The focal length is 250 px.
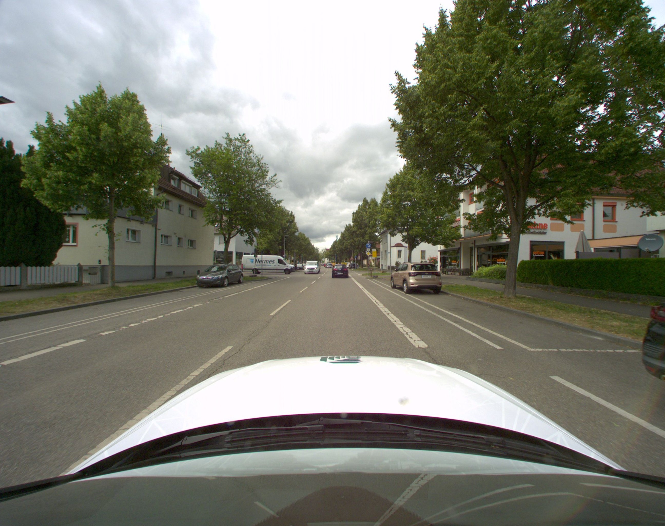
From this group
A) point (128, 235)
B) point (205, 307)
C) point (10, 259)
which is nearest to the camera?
point (205, 307)

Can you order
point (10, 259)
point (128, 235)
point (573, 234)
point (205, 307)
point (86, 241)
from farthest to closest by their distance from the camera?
point (573, 234) → point (128, 235) → point (86, 241) → point (10, 259) → point (205, 307)

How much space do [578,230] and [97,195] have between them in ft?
102

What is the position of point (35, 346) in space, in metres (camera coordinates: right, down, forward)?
(-5.63, 1.56, 4.65)

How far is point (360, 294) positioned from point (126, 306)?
9170 millimetres

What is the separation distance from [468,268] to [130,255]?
28.7 metres

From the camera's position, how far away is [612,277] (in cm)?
925

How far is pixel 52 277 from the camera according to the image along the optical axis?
12318 millimetres

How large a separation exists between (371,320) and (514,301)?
5781 millimetres

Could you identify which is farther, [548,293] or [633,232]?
[633,232]

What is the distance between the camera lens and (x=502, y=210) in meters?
11.2

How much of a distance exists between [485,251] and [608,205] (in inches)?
372

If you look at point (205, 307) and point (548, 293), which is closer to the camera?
point (205, 307)

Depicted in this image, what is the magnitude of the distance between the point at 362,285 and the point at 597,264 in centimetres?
1095

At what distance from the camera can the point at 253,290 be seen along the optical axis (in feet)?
46.1

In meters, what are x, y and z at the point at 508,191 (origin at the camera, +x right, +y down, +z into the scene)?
(7.29, -2.91, 10.60)

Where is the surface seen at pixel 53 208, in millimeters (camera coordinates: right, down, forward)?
(-12001, -2224, 10523)

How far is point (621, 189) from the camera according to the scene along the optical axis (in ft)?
24.5

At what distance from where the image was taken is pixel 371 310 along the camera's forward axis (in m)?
7.92

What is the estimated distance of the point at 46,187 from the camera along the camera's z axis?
31.8 ft

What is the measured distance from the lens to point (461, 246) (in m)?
27.7

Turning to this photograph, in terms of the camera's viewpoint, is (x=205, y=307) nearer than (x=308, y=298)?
Yes

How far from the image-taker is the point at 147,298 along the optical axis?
1105 centimetres
